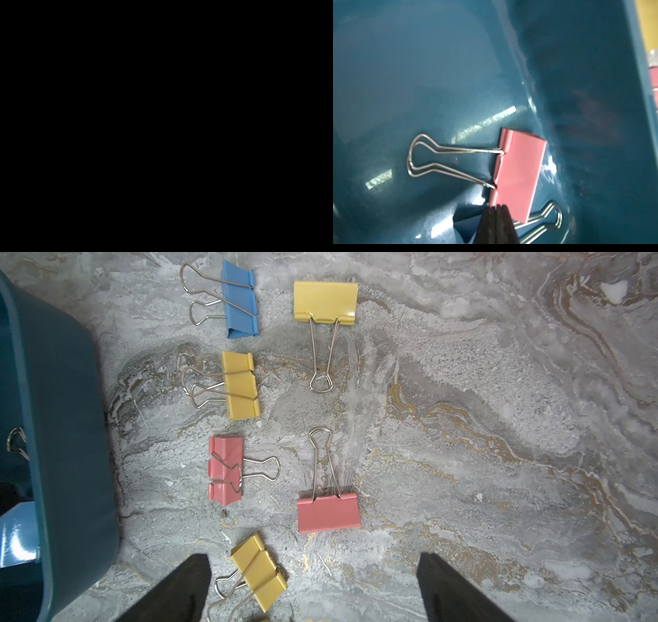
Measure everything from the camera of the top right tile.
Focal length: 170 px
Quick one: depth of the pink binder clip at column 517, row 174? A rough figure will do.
The pink binder clip at column 517, row 174 sits about 0.11 m away.
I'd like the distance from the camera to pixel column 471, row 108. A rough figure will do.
Maybe 0.10 m.
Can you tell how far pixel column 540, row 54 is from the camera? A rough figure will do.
0.10 m from the camera.
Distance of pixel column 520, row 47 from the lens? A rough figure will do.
Estimated at 0.11 m.
